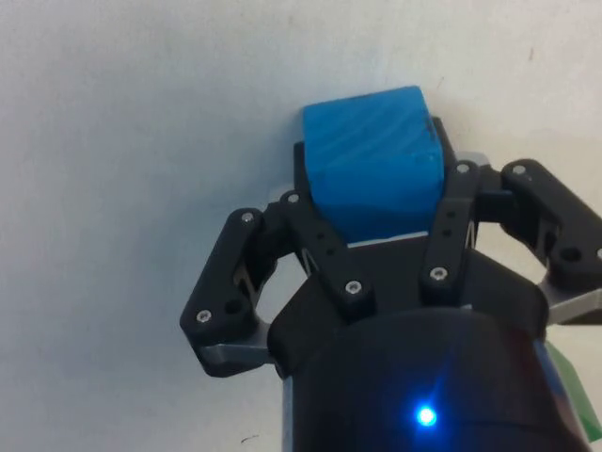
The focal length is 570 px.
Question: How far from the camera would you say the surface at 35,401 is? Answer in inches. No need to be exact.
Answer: Around 15 inches.

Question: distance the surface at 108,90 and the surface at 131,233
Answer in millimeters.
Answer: Around 77 millimeters.

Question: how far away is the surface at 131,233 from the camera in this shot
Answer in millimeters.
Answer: Around 289 millimeters.

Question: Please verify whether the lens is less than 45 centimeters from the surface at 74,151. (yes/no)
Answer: Yes.

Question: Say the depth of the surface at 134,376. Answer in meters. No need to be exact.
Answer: Around 0.37 meters.

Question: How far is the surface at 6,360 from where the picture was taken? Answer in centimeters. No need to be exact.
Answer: Around 35 centimeters.

